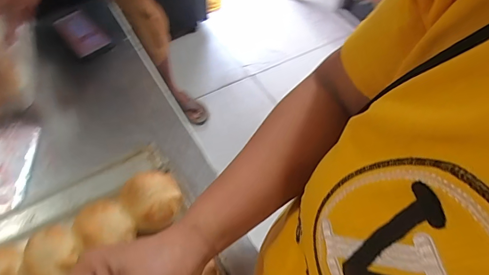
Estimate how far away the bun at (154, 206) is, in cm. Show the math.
Edge pixels: (138, 173), (167, 226)
True size parallel to the image plane: about 8.1 cm
Size in the image = sqrt((167 - 138)^2 + (226 - 173)^2) = 60 px
Focal length: about 340 px
Distance from the camera = focal length * true size / size in the image = 340 * 8.1 / 60 = 45.9 cm
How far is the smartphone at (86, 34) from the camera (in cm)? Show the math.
Edge pixels: (67, 14), (98, 54)
True size parallel to the image plane: about 11.1 cm
Size in the image = sqrt((98 - 67)^2 + (54 - 14)^2) = 51 px
Distance from the camera = focal length * true size / size in the image = 340 * 11.1 / 51 = 74.0 cm
